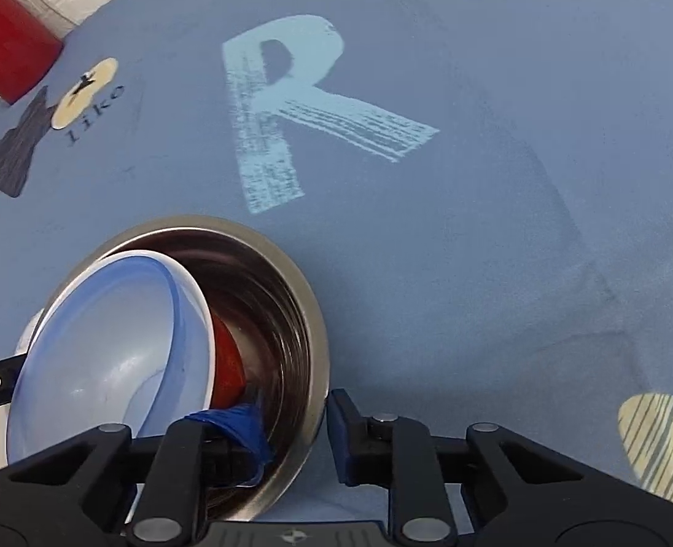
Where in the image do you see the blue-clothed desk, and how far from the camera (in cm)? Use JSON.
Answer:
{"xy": [510, 179], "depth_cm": 21.4}

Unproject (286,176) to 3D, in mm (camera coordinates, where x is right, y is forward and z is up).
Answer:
(-29, 266, 58)

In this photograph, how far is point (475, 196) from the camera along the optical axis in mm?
217

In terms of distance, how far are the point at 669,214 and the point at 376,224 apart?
151mm

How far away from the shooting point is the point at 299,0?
352 millimetres

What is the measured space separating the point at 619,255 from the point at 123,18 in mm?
634

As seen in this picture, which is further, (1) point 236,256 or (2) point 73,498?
(1) point 236,256

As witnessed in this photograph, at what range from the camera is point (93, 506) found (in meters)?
0.061

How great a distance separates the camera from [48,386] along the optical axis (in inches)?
5.92

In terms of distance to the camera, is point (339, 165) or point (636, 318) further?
point (339, 165)

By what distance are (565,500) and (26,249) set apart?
44.1 cm

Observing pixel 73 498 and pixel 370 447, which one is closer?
pixel 73 498

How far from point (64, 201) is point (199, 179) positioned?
0.166 meters

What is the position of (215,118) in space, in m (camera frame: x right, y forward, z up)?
(-0.088, 0.316, 0.114)

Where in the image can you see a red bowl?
(229, 369)

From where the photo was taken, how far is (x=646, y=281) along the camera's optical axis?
0.558ft

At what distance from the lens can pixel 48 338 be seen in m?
0.154

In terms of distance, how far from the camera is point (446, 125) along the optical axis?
0.240 m

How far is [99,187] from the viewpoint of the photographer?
0.340 meters
